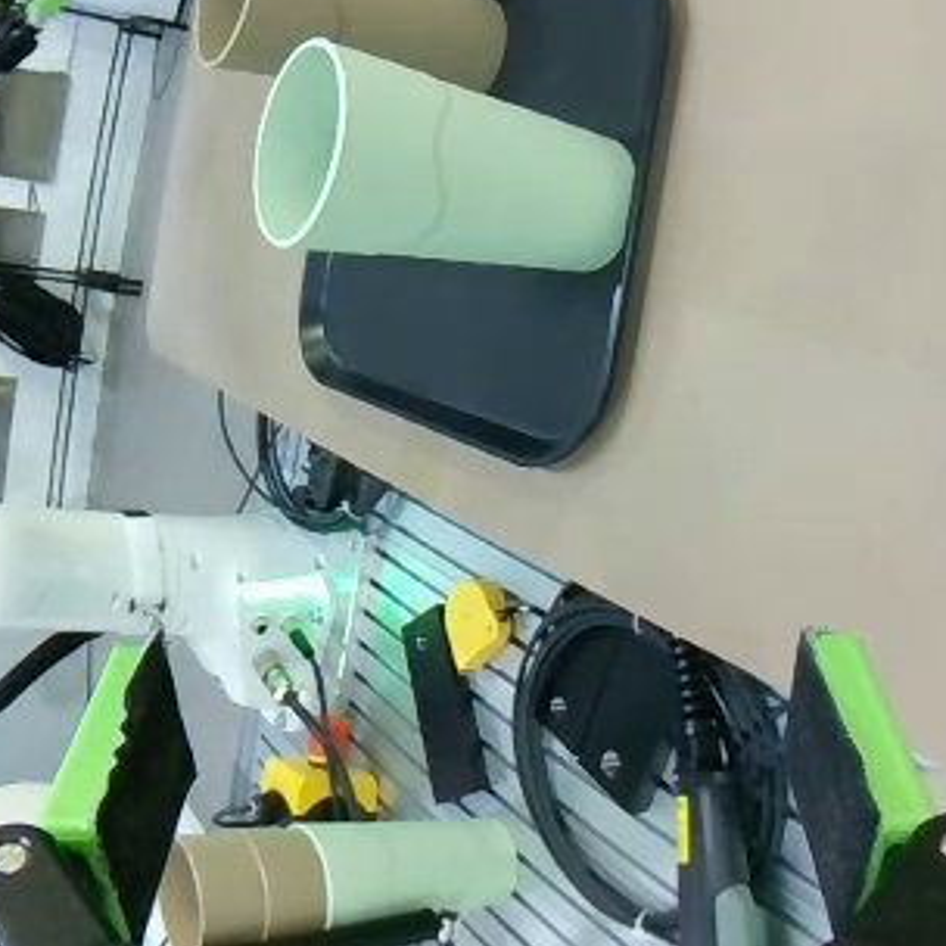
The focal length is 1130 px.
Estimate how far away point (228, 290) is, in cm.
94.1
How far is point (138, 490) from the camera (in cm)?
389.9
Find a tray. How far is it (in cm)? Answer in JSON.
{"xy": [502, 356], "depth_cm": 59.2}
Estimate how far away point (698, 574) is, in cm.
45.8
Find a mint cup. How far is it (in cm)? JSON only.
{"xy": [384, 160], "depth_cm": 42.9}
